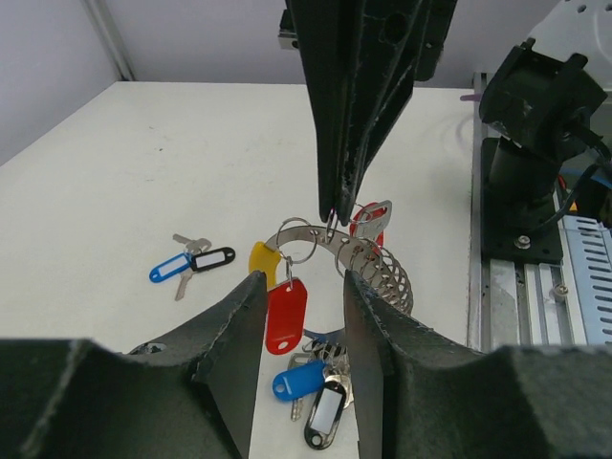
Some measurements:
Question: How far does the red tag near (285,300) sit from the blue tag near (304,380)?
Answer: 5 inches

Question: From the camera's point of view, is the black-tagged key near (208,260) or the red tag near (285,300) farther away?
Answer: The black-tagged key

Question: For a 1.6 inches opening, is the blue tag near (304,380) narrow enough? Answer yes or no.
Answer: Yes

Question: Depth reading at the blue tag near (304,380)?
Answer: 11 inches

